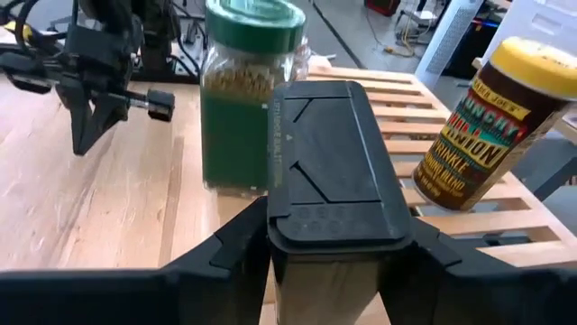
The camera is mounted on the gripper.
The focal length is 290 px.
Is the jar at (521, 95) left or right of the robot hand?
Right.
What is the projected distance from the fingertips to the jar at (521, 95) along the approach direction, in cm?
6.2 centimetres.
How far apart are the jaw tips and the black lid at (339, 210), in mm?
38 millimetres.
